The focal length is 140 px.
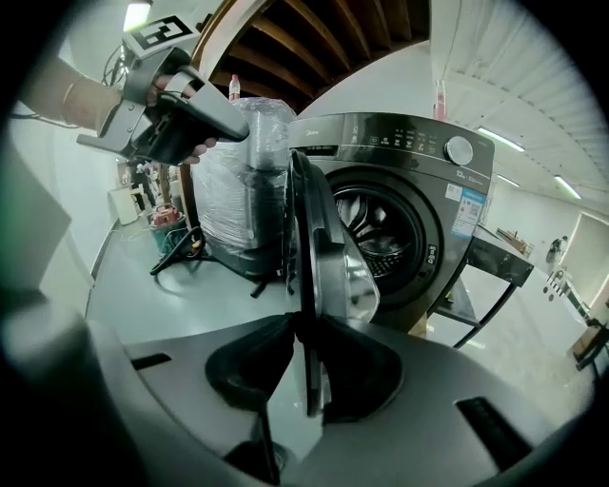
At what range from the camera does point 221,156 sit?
61.4 cm

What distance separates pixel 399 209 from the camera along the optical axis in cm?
32.7

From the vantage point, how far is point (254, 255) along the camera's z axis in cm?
82.8

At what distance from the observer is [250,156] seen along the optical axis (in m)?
0.622

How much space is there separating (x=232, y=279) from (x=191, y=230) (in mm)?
476

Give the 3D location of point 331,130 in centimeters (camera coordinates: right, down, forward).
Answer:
(6.5, -31.3, 32.9)

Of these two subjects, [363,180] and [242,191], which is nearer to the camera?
[363,180]

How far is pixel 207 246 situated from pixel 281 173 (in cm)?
82.4

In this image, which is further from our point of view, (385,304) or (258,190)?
(258,190)

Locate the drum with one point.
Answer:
(381,239)

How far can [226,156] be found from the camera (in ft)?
1.994

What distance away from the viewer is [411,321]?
41.0 centimetres

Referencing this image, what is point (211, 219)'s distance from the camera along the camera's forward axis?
0.824m

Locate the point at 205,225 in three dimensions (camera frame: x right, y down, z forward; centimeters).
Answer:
(-75.7, -14.3, 92.4)

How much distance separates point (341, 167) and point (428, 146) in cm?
22.1

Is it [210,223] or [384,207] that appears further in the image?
[210,223]

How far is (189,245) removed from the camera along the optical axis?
1008 millimetres

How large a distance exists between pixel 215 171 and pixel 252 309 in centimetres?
79.1
